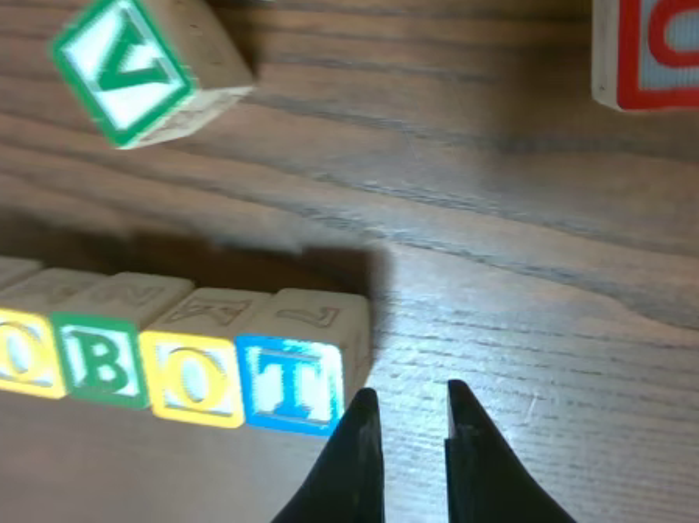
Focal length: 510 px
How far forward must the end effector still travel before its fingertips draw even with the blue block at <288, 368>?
0.035 m from the fingertips.
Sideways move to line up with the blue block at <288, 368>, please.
Best guess: 0.028 m to the left.
